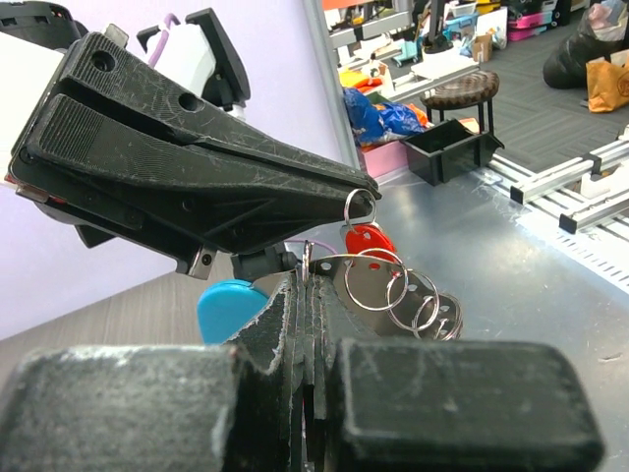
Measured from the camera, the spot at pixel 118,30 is 16cm away.
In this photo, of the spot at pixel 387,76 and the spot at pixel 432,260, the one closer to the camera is the spot at pixel 432,260.
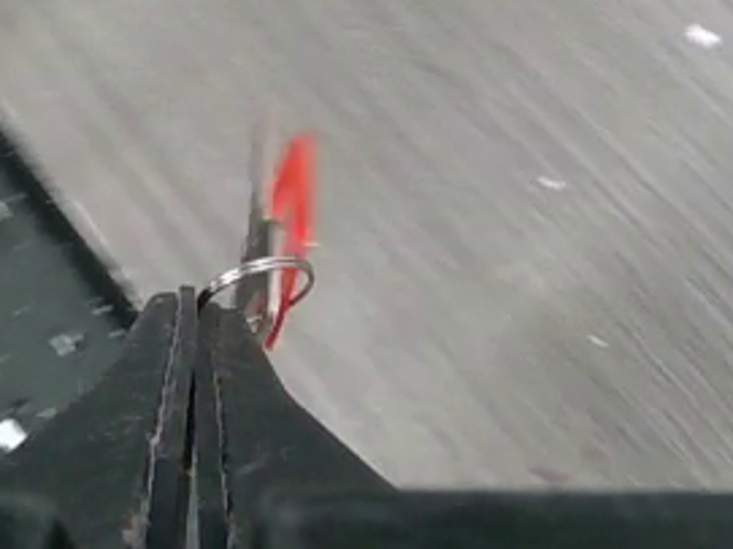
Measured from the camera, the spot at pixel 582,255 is 33cm away.
